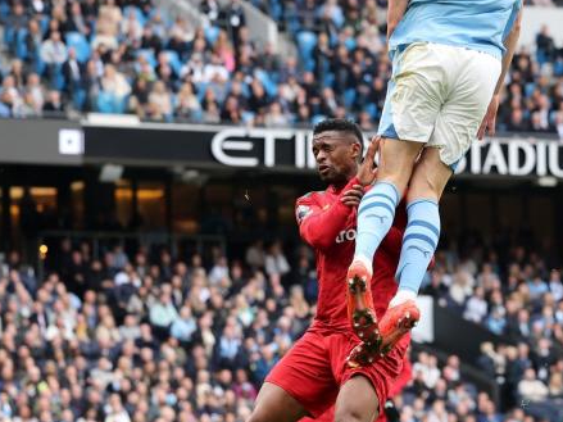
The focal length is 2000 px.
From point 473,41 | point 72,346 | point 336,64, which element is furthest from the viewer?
point 336,64

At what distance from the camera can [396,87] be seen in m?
10.0

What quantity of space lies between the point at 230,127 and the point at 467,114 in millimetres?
22970

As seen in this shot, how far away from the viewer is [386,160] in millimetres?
10029

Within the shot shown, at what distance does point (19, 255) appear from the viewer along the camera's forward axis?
33450 mm

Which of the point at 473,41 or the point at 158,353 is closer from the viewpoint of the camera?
the point at 473,41

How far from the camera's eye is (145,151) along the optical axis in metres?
32.7

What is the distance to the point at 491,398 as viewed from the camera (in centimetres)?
3214

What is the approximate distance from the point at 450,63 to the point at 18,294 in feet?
69.8

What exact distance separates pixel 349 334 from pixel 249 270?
23875 millimetres

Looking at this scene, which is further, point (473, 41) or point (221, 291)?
point (221, 291)

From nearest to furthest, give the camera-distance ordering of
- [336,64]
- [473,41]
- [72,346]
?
[473,41]
[72,346]
[336,64]

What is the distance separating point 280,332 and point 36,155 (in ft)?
16.3

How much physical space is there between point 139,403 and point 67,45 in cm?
755

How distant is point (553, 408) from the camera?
31698mm

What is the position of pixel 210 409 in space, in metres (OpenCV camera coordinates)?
(-1.03, 2.89, 29.14)

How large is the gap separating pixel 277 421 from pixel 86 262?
74.9ft

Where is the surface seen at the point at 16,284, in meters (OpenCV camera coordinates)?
(-4.10, 1.13, 30.96)

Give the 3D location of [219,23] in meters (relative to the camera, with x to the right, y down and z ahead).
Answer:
(-1.10, -3.35, 35.76)

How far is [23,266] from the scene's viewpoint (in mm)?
33167

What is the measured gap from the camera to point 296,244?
3551 cm

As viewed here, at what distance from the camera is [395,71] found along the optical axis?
10181 mm

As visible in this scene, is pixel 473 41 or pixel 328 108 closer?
pixel 473 41
